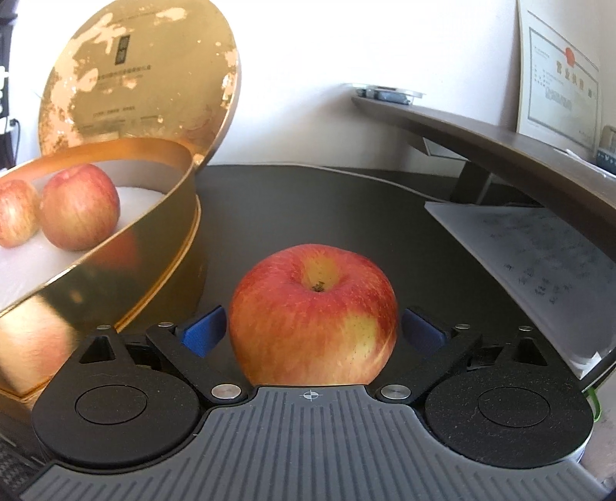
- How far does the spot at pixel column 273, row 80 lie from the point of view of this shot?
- Maybe 0.403 m.
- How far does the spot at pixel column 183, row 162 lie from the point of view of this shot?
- Maybe 0.244 m.
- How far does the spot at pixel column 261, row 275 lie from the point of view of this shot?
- Maybe 0.110 m.
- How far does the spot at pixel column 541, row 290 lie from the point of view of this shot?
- Maybe 0.225 m.
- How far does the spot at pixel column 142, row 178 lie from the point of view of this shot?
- Maybe 0.302 m.
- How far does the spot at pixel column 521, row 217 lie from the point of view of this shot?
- Maybe 0.375 m.
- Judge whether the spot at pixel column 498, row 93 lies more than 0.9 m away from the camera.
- Nope
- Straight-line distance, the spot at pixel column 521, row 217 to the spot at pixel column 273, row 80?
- About 0.458 m.
